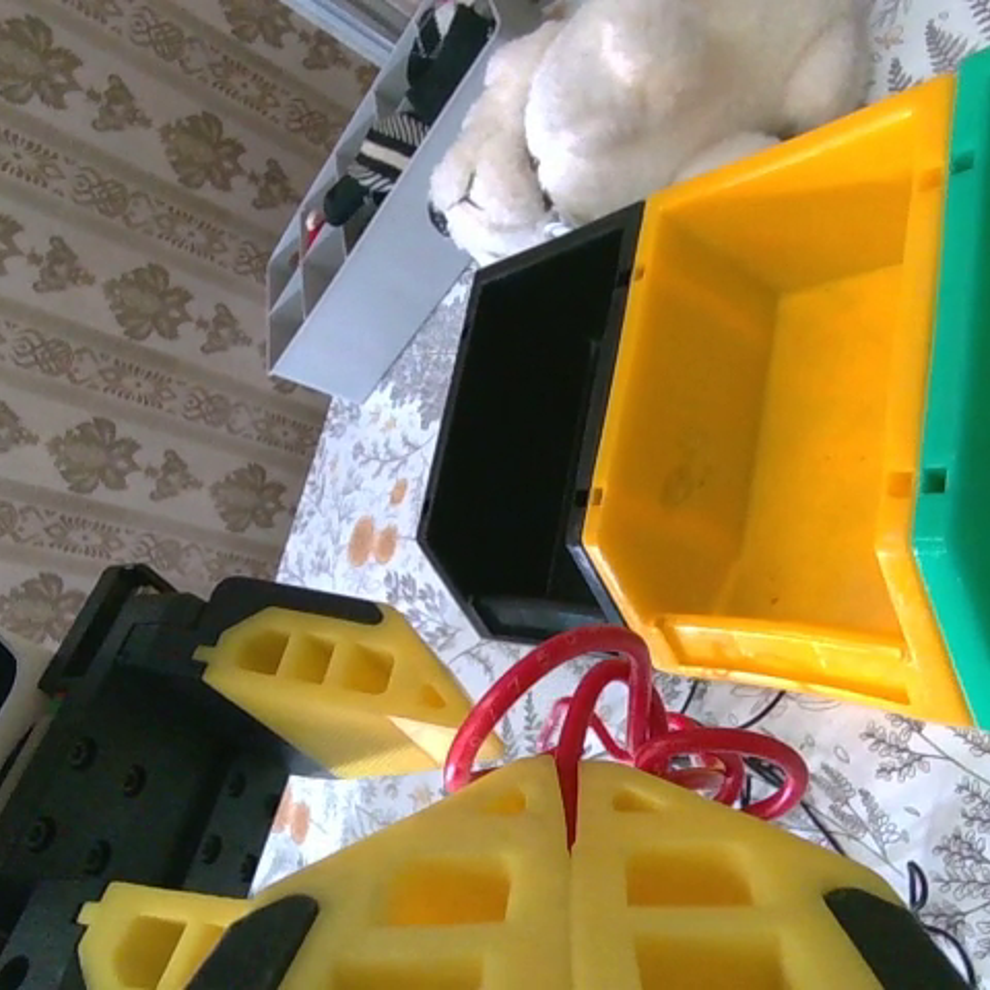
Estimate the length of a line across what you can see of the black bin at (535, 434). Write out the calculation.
Physical span ~ 18.3 cm
Edges: (514, 642), (538, 248)
Span in pixels = sqrt((538 - 514)**2 + (642 - 248)**2) = 395 px
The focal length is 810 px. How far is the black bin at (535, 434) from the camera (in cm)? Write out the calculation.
Depth = focal length * physical span / span in pixels = 810 * 18.3 / 395 = 37.5 cm
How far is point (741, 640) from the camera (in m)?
0.270
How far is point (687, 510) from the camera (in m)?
0.309
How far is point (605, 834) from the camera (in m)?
0.073
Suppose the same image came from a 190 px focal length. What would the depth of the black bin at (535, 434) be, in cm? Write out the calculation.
Depth = focal length * physical span / span in pixels = 190 * 18.3 / 395 = 8.8 cm
